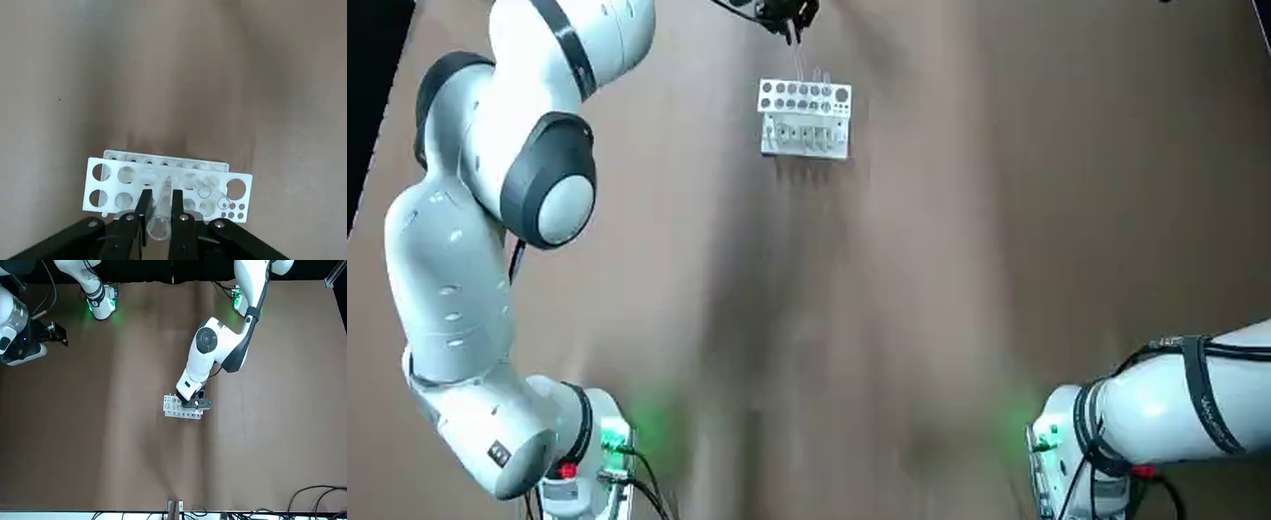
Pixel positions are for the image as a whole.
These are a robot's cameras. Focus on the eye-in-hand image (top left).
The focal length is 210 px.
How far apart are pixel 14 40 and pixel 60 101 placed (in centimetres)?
12.0

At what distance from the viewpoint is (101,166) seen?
0.34 m

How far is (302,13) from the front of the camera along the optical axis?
1.261ft

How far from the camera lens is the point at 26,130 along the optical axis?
342mm

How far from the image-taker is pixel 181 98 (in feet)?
1.21

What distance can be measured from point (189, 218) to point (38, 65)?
0.36 meters

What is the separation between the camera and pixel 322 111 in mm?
397

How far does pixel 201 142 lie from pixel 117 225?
28.2 centimetres

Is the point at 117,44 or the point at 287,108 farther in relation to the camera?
the point at 287,108

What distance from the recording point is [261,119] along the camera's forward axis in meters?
0.38

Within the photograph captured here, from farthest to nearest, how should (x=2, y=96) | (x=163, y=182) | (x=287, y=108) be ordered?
(x=287, y=108) > (x=2, y=96) > (x=163, y=182)

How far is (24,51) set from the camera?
33.7 cm

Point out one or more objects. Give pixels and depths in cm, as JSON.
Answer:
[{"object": "rack", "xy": [109, 185], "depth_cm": 26.6}]

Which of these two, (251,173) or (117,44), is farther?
(251,173)

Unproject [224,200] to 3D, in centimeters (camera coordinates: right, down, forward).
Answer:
(6.7, 9.1, 28.2)

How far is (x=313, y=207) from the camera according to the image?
40.2 centimetres

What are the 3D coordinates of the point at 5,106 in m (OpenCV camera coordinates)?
(-0.274, -0.042, 0.337)

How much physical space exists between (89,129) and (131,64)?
0.426ft
